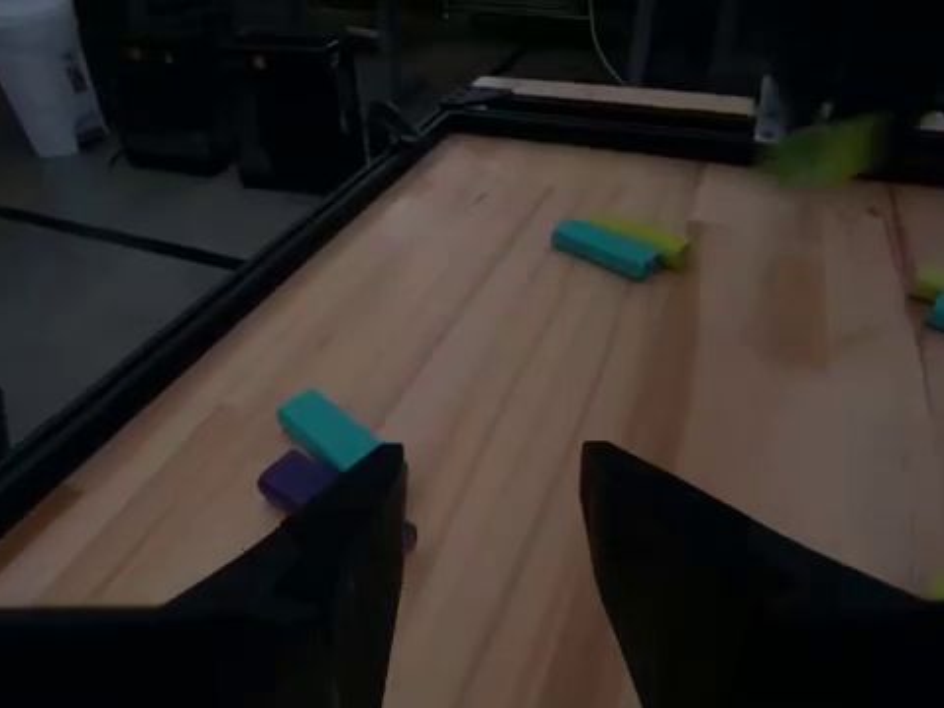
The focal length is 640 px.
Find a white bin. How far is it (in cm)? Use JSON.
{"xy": [24, 30], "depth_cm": 263.2}
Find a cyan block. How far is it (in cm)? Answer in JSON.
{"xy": [321, 425], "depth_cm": 31.7}
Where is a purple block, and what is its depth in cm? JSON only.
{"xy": [295, 478], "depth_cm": 29.0}
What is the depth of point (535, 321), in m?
0.396
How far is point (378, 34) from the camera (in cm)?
318.4
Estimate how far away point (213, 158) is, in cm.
266.3
